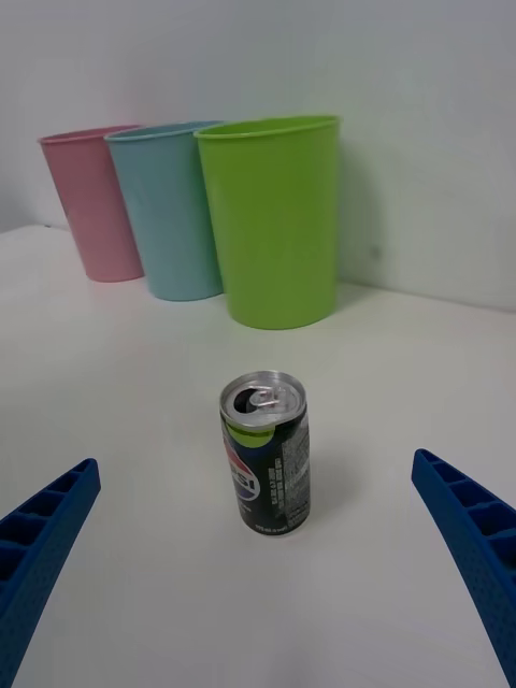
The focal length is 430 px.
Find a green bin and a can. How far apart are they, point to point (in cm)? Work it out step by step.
Green bin: pixel (274, 221), depth ≈ 45.4 cm
Can: pixel (268, 450), depth ≈ 24.1 cm
Gap in the image plane ≈ 19.4 cm
Depth gap = 45.4 - 24.1 = 21.3 cm
Total distance = √(gap in the image plane² + depth gap²) = √(19.4² + 21.3²) = 28.8 cm
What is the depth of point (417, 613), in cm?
23.7
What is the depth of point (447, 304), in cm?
53.5
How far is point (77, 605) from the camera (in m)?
0.259
